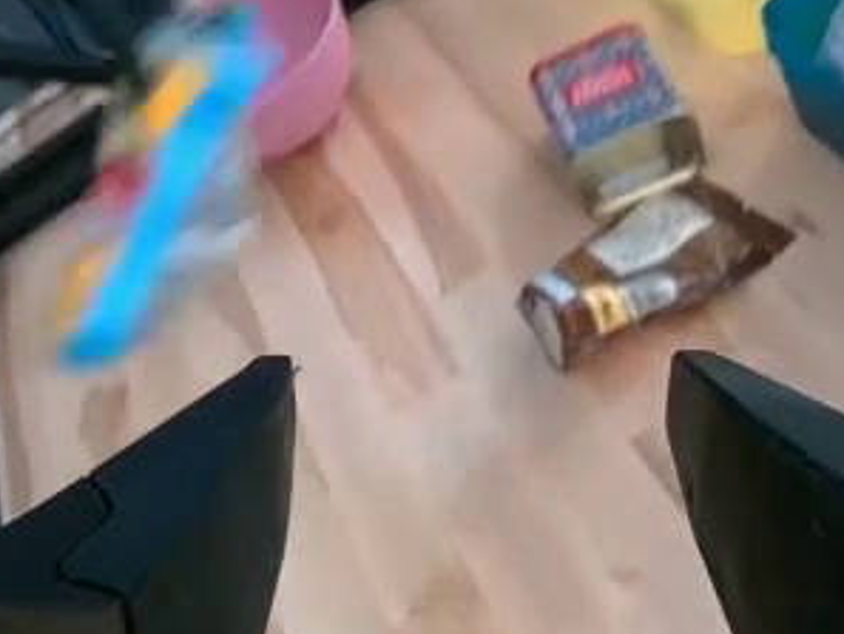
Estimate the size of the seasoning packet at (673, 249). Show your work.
Physical span ~ 12.3 cm
Edges: (529, 321), (751, 211)
Span in the image = sqrt((751 - 529)**2 + (321 - 211)**2) = 248 px
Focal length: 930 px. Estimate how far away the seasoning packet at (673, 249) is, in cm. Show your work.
Depth = focal length * physical span / span in the image = 930 * 12.3 / 248 = 46.1 cm
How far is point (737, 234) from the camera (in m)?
0.44
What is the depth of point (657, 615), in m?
0.36
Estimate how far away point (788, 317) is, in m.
0.41
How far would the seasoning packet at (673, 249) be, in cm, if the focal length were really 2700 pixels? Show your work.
Depth = focal length * physical span / span in the image = 2700 * 12.3 / 248 = 133.9 cm
